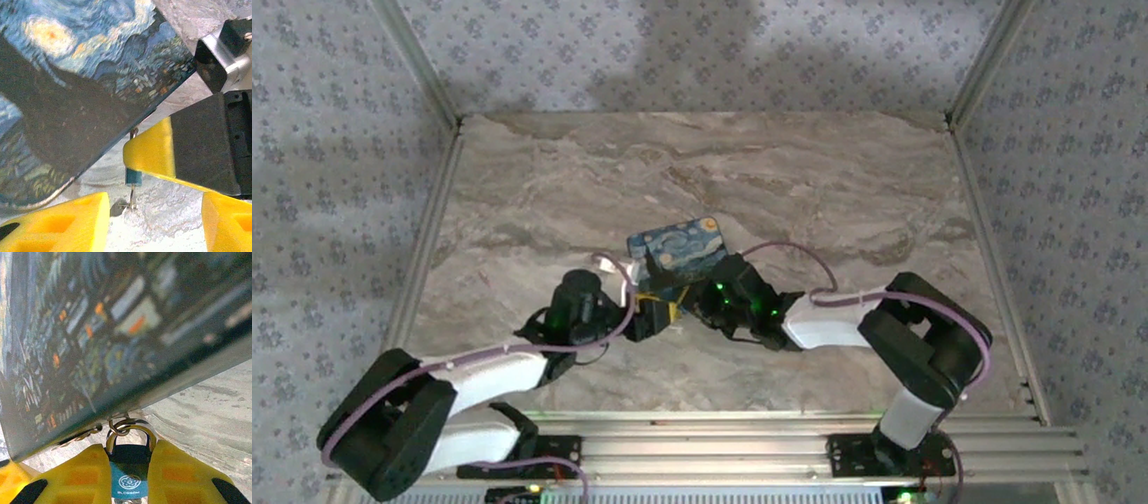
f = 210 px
the key at (132, 198) forward offset from the jaw tips along the gripper's pointing direction: 6 centimeters.
side shift to align with the key at (132, 198): 2 centimeters to the left.
